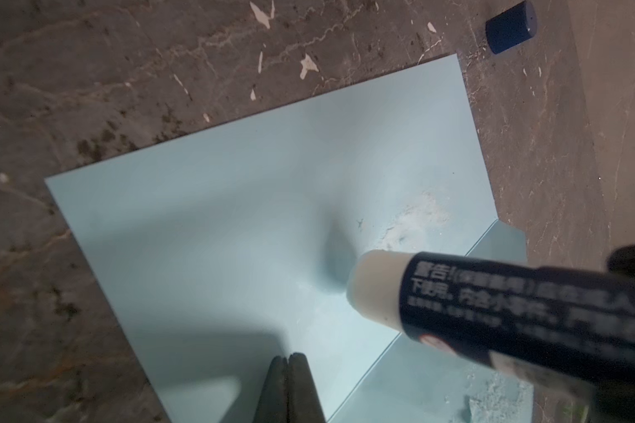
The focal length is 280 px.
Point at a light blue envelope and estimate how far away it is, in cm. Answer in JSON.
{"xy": [223, 225], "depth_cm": 9.0}
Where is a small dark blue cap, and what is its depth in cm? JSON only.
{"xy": [512, 26], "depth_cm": 20.6}
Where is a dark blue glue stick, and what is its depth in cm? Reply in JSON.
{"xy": [565, 328], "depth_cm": 5.2}
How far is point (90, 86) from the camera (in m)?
0.07
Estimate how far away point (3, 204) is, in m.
0.06
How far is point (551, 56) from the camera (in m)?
0.32
